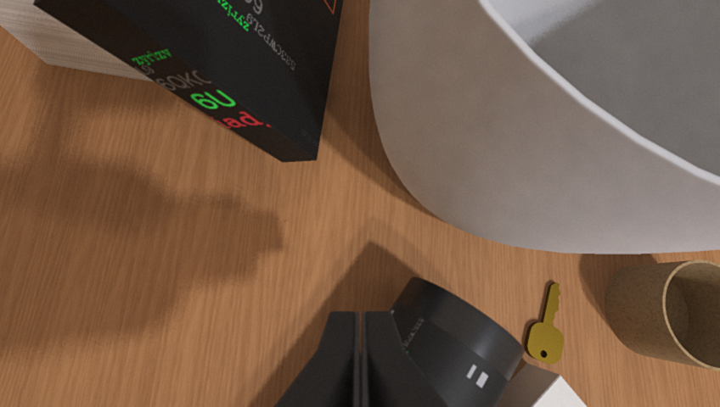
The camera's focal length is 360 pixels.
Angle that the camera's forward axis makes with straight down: 15 deg
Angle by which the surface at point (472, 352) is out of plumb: 88 deg
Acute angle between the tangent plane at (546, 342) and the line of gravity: 90 deg
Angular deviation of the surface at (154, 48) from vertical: 0 deg
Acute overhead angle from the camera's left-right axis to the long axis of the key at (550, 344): 70 deg
